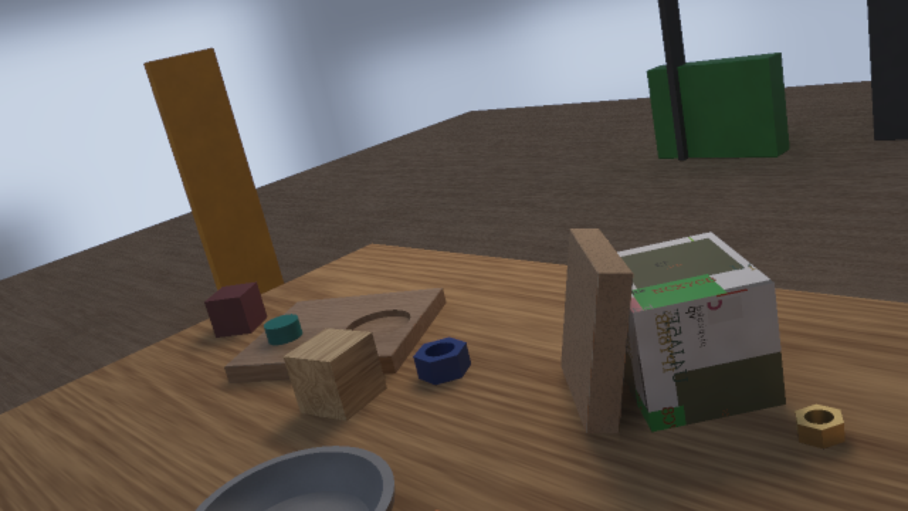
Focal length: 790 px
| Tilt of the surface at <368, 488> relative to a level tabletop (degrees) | 48 |
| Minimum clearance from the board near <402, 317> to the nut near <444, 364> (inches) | 0.7 |
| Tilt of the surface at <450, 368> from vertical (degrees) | 0 |
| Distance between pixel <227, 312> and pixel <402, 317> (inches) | 5.2 |
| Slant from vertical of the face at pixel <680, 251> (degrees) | 90 |
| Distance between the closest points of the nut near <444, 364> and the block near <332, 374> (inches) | 0.7 |
